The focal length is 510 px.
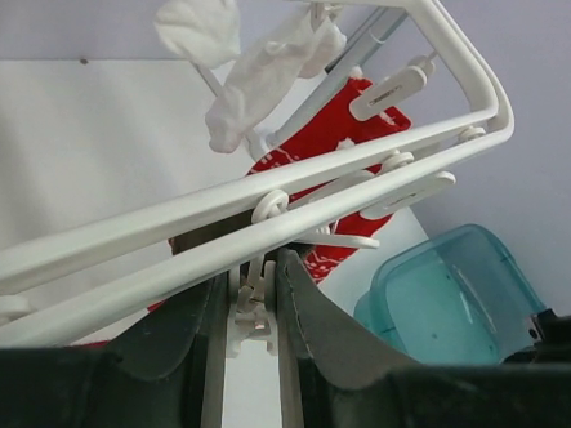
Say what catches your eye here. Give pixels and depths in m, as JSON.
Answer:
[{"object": "white clip", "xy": [258, 304], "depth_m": 0.148}, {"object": "frame bar", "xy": [213, 203], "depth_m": 0.128}]

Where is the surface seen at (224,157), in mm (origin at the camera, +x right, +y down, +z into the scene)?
(-86, -79, 702)

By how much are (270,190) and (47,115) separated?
51.5 cm

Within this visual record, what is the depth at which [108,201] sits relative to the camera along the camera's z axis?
0.561 m

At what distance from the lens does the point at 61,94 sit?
1.933 ft

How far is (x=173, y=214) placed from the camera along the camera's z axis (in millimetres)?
119

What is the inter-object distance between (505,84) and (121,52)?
1.924 ft

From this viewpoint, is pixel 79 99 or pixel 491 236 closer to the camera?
pixel 79 99

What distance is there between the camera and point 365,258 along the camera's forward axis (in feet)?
2.525

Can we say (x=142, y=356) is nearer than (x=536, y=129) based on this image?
Yes

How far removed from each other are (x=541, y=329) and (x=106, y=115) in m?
0.523

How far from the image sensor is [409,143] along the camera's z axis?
19.7 centimetres

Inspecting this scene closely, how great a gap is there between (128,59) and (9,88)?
6.99 inches

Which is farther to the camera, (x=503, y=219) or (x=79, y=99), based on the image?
(x=503, y=219)

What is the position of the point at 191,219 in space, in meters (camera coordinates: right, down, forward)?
(-0.023, 0.001, 0.123)

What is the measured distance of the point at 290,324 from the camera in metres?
0.095

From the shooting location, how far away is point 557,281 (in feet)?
2.708

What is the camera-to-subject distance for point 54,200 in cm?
52.3
